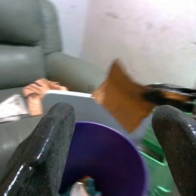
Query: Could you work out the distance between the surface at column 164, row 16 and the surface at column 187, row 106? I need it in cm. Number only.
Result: 96.5
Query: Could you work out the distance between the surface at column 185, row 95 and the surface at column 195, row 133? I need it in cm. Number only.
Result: 18.0
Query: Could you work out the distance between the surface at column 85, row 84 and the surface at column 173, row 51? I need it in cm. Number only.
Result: 57.6
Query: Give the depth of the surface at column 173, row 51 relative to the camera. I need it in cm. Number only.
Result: 98.9
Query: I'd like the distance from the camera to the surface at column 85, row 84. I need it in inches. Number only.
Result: 34.0
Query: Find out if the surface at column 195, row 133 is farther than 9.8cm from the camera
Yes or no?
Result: No
